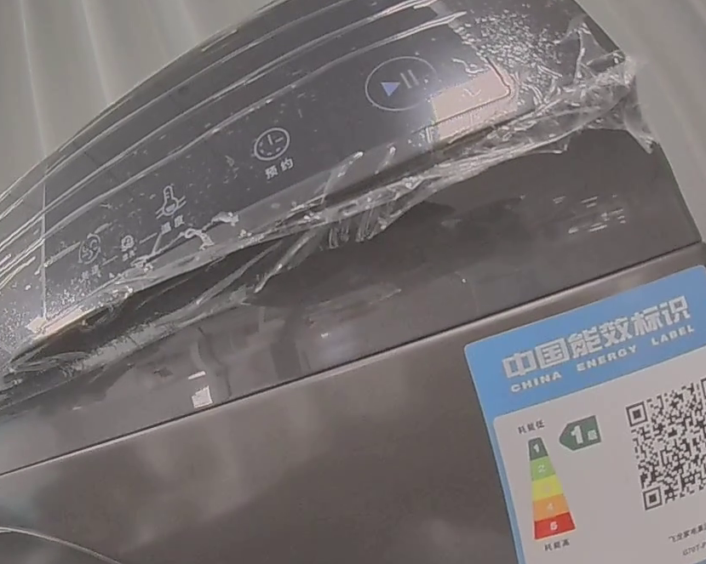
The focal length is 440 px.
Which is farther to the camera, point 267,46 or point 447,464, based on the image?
point 267,46

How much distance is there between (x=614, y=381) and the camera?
101 mm

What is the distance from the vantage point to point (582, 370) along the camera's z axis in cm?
10.2

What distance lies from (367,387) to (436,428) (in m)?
0.020

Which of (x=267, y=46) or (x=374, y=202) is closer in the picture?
(x=374, y=202)

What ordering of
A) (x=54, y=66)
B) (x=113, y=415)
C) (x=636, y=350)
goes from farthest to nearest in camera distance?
(x=54, y=66)
(x=113, y=415)
(x=636, y=350)

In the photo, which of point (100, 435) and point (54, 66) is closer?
point (100, 435)

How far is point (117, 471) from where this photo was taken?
0.119 m

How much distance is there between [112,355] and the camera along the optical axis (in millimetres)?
123

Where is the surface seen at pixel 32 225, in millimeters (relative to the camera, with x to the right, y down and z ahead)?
(-120, -27, 142)

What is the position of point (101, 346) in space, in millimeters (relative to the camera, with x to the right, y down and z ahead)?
(-78, 18, 123)

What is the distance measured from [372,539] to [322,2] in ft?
0.514

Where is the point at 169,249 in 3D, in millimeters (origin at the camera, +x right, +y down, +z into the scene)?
(-50, -10, 117)

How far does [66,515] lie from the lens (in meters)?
0.122

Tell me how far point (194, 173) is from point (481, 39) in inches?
3.34

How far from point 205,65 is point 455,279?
105 millimetres

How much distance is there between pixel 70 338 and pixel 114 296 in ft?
0.082

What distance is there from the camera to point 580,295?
10.5 cm

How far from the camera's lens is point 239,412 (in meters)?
0.115

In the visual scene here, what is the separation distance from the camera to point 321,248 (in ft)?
0.373

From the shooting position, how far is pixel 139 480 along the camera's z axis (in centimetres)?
11.8

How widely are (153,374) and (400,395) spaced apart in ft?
0.237

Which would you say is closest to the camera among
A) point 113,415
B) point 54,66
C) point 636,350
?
point 636,350
